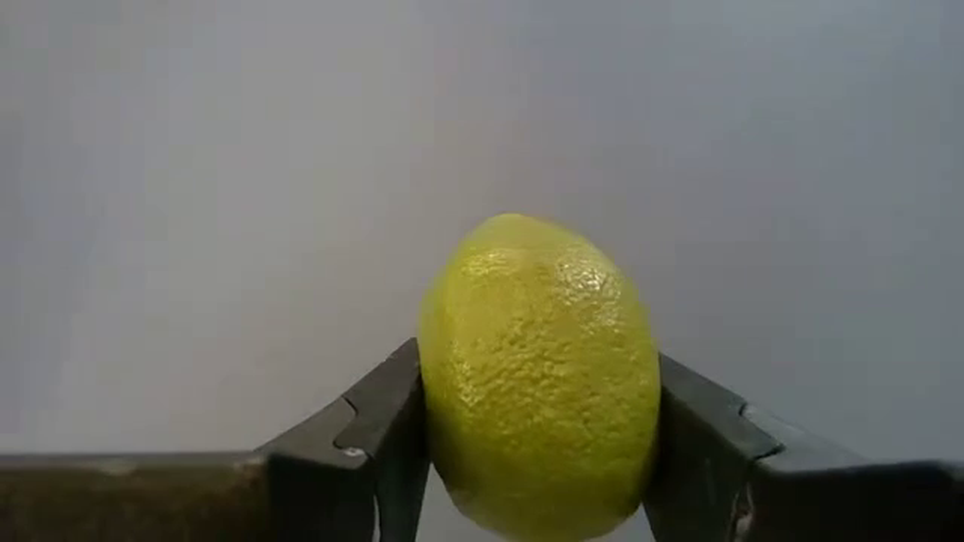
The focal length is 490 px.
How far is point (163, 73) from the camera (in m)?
0.170
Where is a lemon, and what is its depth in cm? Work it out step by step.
Location: (539, 363)
Opposite edges: (425, 390), (657, 364)
Size in pixels = √((657 - 425)² + (390 - 364)²) = 233 px
True size ≈ 3.7 cm
Depth = focal length × true size / size in pixels = 490 × 3.7 / 233 = 7.8 cm
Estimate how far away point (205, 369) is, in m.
0.150
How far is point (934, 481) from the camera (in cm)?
3.5
